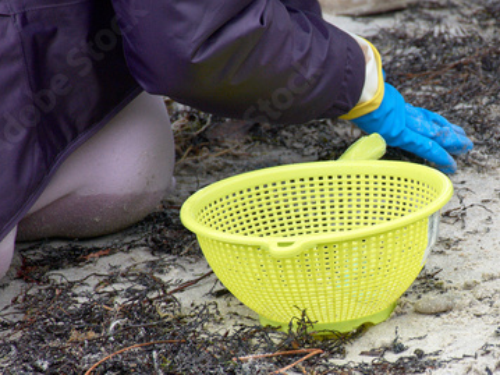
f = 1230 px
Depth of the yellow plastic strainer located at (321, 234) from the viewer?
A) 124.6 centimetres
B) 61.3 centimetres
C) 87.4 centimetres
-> C)
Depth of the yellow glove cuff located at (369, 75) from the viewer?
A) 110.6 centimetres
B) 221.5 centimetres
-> A)
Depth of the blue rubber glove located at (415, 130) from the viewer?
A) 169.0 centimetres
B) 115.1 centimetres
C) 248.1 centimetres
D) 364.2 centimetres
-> B)
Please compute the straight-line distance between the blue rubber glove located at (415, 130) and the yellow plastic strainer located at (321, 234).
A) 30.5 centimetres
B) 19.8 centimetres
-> A)
